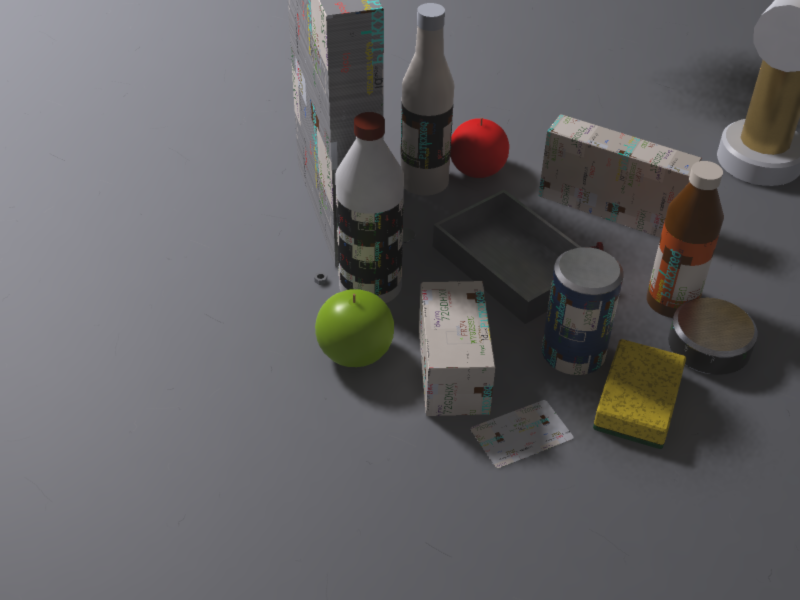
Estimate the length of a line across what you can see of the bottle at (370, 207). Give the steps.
Physical size ≈ 6.7 cm
Edge pixels: (336, 207), (402, 207)
Size in the image = 402 - 336 = 66 px
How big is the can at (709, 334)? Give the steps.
Physical size ≈ 8.2 cm
Edge pixels: (672, 322), (752, 349)
Size in the image = sqrt((752 - 672)^2 + (349 - 322)^2) = 84 px
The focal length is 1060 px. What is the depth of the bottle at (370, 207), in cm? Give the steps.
Depth = focal length * physical size / size in the image = 1060 * 6.7 / 66 = 107.6 cm
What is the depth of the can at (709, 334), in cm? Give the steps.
Depth = focal length * physical size / size in the image = 1060 * 8.2 / 84 = 103.5 cm
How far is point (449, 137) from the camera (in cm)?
124.4
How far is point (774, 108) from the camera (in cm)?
125.1
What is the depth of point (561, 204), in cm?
127.4
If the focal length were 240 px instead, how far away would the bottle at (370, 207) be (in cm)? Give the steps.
Depth = focal length * physical size / size in the image = 240 * 6.7 / 66 = 24.4 cm
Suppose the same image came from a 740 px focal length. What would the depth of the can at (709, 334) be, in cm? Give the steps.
Depth = focal length * physical size / size in the image = 740 * 8.2 / 84 = 72.2 cm
